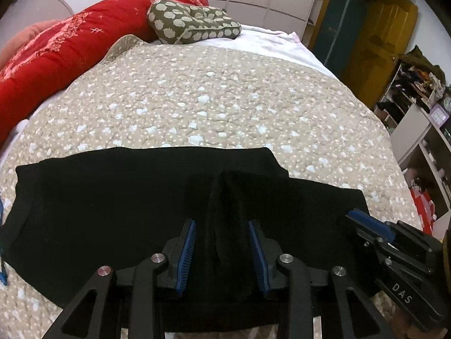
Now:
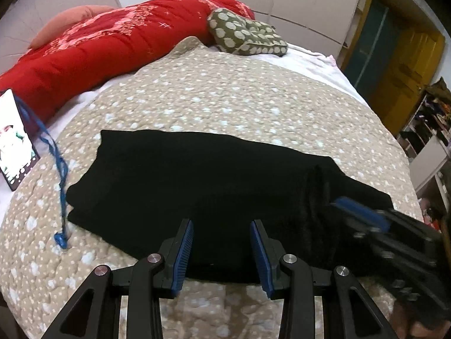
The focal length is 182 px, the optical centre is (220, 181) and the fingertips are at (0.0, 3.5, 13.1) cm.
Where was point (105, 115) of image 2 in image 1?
[30, 145]
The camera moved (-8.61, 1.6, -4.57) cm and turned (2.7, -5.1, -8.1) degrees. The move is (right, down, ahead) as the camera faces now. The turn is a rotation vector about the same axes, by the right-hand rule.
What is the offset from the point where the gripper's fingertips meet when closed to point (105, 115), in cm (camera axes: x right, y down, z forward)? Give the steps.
Match in image 1: (30, 145)
Lens distortion: too large to triangulate
Depth ≈ 22.8 cm
Right of the camera ≈ -17.8 cm
Down from the camera ≈ -10.3 cm
From the fingertips = (right, down, depth) - fingertips = (-17.8, -10.3, 22.8) - (0.0, 3.5, 13.1) = (-17.8, -13.8, 9.7) cm
Between the fingers? no
